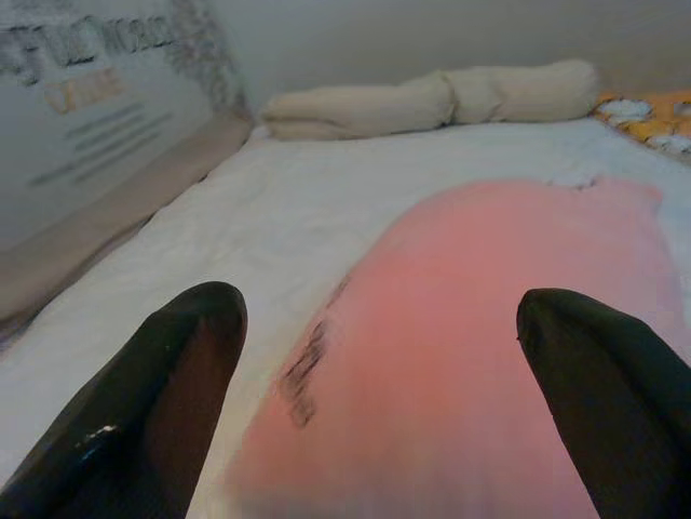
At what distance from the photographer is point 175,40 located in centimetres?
95.5

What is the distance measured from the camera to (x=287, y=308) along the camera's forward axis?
46.7 cm

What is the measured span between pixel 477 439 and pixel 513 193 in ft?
0.677

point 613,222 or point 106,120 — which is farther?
point 106,120

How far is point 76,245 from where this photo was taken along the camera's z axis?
0.611 meters

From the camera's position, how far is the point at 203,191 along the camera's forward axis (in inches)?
33.29

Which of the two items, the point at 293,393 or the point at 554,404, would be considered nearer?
the point at 554,404

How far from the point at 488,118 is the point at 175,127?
72.6 centimetres

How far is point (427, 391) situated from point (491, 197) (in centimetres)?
17.9

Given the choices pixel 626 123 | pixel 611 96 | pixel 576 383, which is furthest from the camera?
pixel 611 96

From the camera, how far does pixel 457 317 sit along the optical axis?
0.227 meters

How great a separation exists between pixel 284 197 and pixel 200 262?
245 mm

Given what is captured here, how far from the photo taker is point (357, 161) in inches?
35.65

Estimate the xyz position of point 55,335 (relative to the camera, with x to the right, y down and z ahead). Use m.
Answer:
(-0.308, 0.078, 0.463)

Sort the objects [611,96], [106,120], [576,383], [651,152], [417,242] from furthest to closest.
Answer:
[611,96]
[651,152]
[106,120]
[417,242]
[576,383]

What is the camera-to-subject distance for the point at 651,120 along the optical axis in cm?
93.5

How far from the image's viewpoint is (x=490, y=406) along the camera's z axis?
192 millimetres

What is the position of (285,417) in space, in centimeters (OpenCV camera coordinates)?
(-3.4, 8.4, 23.7)

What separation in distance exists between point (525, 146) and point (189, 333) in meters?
0.943

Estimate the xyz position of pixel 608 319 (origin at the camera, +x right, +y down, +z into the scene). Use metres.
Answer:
(0.045, 0.010, 0.077)

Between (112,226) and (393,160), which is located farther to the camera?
(393,160)

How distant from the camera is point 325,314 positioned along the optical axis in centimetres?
27.2

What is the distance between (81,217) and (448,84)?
0.839m
